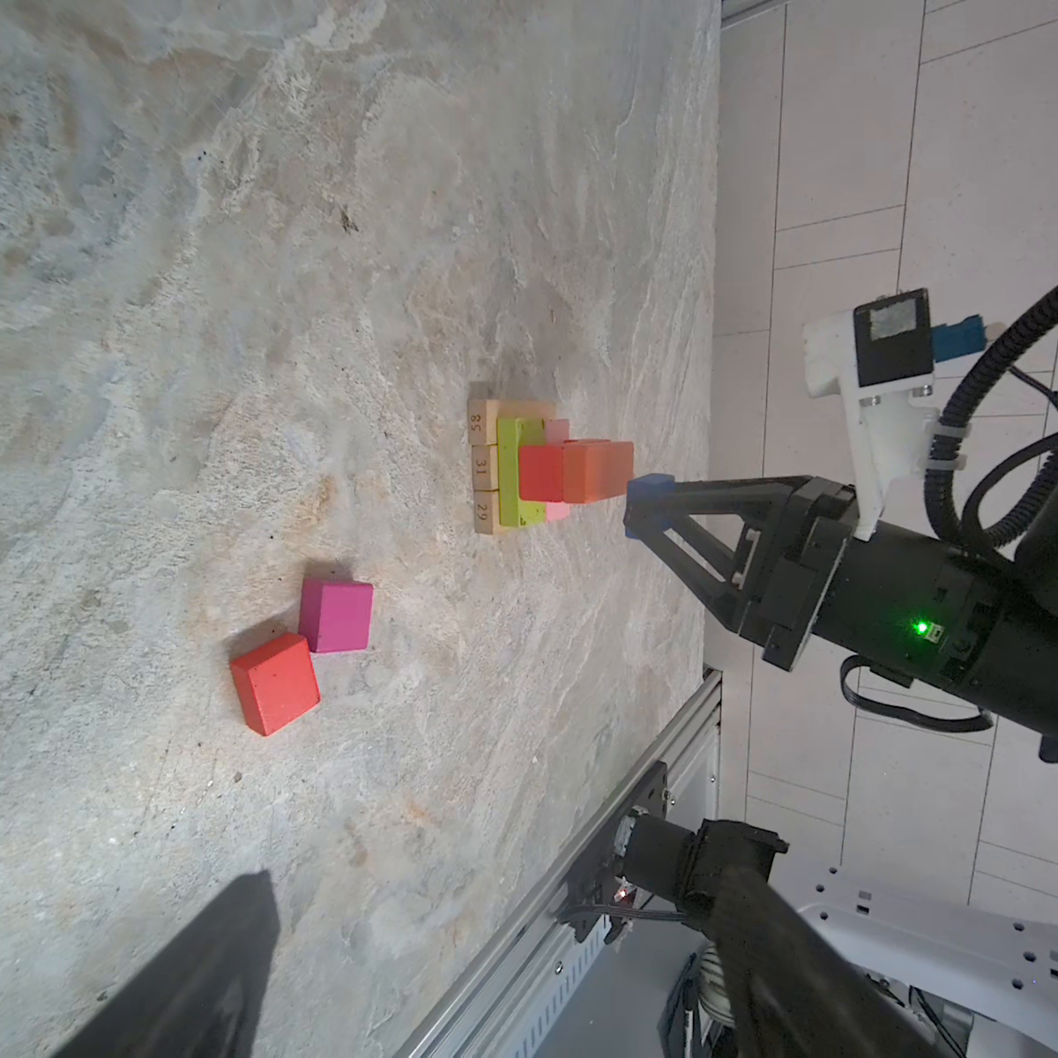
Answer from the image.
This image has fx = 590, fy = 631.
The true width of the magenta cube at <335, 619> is 33 millimetres.
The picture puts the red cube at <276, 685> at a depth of 250 millimetres.
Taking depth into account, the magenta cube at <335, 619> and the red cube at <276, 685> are 37 millimetres apart.
